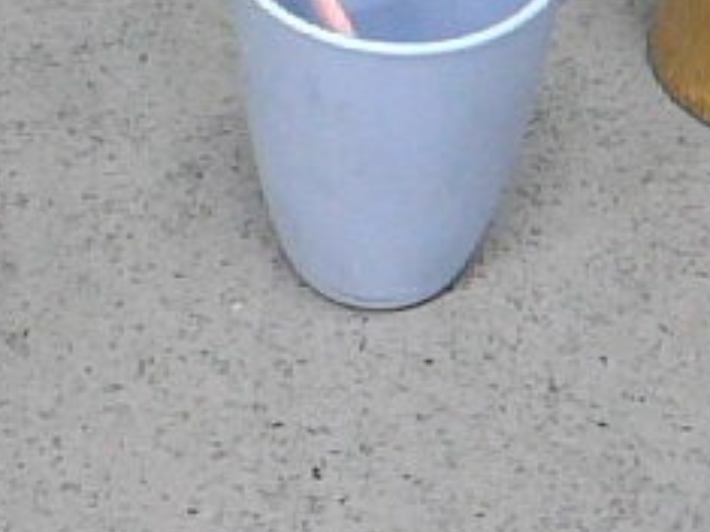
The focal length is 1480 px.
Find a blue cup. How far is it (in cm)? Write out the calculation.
Location: (388, 128)
Edges: (246, 66), (542, 66)
Size in the image = 542 - 246 = 296 px
Physical size: about 6.7 cm
Distance = focal length * physical size / size in the image = 1480 * 6.7 / 296 = 33.5 cm
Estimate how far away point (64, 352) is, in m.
0.399
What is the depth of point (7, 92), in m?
0.455
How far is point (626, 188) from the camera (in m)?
0.437
